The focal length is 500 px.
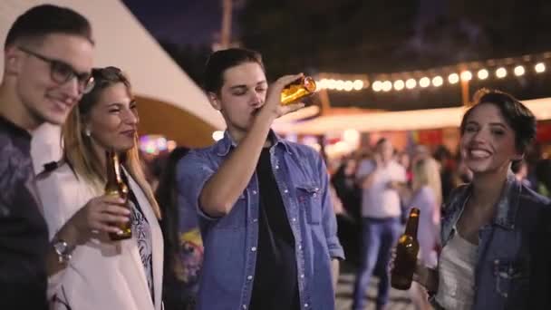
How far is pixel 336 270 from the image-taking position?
100 inches

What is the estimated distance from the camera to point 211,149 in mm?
2539

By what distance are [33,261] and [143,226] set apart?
0.83 metres

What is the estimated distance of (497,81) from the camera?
11.8 meters

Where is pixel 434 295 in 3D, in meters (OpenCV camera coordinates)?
(0.86, 0.76, 2.73)

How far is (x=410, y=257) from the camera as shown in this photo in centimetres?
272

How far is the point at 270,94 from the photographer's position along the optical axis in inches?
86.6

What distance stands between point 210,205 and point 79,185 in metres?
0.54

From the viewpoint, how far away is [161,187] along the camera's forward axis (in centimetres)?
427

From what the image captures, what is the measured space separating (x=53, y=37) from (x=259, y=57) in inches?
41.3

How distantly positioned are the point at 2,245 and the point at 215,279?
109 cm

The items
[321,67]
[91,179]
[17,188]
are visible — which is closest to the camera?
[17,188]

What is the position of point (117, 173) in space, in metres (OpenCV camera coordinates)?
(-0.68, 0.08, 2.18)

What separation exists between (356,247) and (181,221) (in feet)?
21.2

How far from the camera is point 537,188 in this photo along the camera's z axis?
7199mm

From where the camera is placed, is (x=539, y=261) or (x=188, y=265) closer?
(x=539, y=261)

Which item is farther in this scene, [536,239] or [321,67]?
[321,67]

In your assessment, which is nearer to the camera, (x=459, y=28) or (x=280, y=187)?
(x=280, y=187)

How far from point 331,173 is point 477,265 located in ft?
33.8

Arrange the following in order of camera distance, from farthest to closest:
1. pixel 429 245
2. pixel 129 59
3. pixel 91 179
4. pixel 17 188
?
pixel 429 245 → pixel 129 59 → pixel 91 179 → pixel 17 188

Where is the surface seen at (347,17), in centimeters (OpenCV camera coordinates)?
(479, -912, 3353)

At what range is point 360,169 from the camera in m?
8.05

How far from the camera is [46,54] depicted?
165 centimetres
